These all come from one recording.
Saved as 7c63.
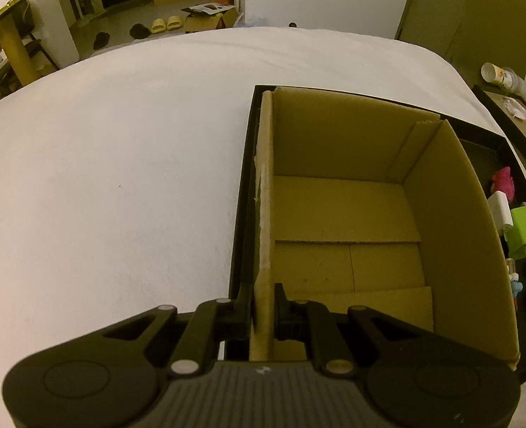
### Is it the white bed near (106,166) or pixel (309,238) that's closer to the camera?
pixel (309,238)

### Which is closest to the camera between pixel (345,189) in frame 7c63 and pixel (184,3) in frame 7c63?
pixel (345,189) in frame 7c63

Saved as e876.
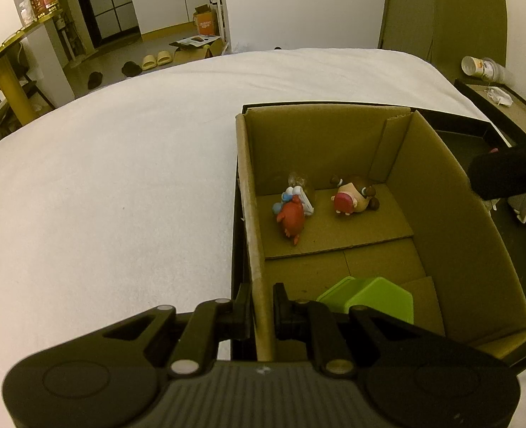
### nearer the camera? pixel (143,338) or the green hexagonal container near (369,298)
pixel (143,338)

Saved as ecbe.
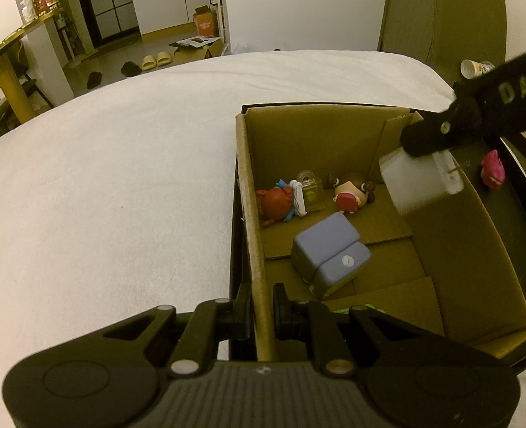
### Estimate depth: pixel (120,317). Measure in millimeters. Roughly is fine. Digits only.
197

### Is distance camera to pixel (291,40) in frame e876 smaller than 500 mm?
No

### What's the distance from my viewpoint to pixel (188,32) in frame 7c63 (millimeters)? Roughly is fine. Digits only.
1163

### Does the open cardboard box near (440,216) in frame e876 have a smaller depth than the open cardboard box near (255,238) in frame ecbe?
No

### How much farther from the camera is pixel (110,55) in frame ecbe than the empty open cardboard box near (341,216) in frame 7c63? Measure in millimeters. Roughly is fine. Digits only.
1665

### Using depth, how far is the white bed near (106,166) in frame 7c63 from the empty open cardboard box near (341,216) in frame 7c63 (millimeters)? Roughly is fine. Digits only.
261

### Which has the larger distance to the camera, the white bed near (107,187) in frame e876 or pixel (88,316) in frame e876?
white bed near (107,187) in frame e876

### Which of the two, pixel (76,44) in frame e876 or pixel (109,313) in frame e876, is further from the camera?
pixel (76,44) in frame e876

